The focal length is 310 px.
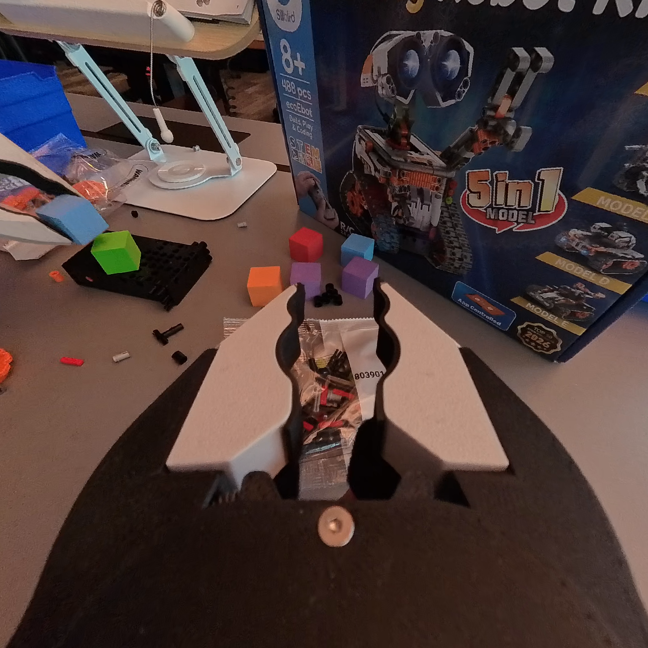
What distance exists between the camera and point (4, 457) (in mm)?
204

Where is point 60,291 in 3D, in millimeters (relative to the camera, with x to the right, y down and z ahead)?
(-242, -32, 297)

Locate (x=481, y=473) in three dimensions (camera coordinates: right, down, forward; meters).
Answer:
(0.032, 0.030, 0.061)

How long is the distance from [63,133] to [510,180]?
2.012 feet

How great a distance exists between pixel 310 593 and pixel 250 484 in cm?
2.1

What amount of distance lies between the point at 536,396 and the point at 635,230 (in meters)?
0.123

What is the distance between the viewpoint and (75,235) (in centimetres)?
23.6

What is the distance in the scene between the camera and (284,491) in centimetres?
18.3

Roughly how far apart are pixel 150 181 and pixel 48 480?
0.374m

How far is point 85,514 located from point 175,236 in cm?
34.3

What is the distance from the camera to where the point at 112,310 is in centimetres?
28.1

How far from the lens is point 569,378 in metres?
0.223

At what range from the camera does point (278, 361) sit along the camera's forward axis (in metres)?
0.089

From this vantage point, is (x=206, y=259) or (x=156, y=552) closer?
(x=156, y=552)

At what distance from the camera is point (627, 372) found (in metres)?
0.224

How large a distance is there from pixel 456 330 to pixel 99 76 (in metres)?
0.495

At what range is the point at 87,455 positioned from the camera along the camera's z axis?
0.203 meters

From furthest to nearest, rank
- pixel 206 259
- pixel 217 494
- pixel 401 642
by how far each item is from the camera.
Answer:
pixel 206 259
pixel 217 494
pixel 401 642

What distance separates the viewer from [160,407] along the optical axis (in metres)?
0.077

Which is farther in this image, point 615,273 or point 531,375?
point 531,375

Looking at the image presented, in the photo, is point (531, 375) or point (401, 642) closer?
point (401, 642)

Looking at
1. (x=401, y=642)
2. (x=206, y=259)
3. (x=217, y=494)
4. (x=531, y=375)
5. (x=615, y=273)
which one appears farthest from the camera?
(x=206, y=259)

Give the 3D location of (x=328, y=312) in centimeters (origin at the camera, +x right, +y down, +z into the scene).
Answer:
(0.5, -1.1, 27.3)
